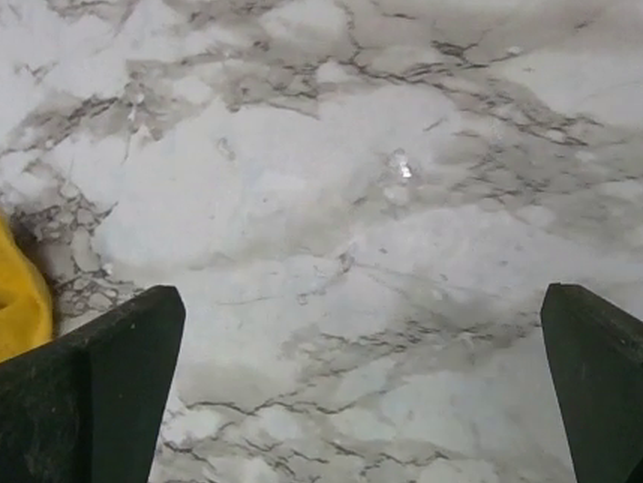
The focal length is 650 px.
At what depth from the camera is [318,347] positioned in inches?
10.50

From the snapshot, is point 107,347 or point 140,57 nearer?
point 107,347

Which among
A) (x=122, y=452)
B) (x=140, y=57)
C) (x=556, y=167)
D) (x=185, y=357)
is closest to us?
(x=122, y=452)

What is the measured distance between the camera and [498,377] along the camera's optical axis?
0.228m

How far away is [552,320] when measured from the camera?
0.472 ft

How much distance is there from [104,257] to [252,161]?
98 mm

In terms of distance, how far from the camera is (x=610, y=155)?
0.210m

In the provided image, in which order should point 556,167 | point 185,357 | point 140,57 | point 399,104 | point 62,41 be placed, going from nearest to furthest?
point 556,167 < point 399,104 < point 185,357 < point 140,57 < point 62,41

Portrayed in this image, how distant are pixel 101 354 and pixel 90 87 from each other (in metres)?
0.263

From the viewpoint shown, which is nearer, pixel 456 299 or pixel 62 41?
pixel 456 299

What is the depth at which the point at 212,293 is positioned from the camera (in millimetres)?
296

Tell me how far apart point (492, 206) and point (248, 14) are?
0.143m

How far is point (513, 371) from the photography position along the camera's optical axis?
0.739ft

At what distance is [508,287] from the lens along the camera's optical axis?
22.7 cm

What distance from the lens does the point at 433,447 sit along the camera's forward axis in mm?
240

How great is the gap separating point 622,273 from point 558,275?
2.1cm

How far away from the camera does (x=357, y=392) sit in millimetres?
257

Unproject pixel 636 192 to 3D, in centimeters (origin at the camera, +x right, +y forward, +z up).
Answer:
(10.5, 20.5, 1.6)

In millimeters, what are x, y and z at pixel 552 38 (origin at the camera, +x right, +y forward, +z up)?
(82, 221, 72)

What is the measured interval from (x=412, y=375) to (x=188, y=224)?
0.414 ft

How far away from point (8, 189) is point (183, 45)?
0.449 feet

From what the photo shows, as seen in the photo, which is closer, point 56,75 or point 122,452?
point 122,452

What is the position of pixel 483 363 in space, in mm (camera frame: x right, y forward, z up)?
(59, 231, -44)
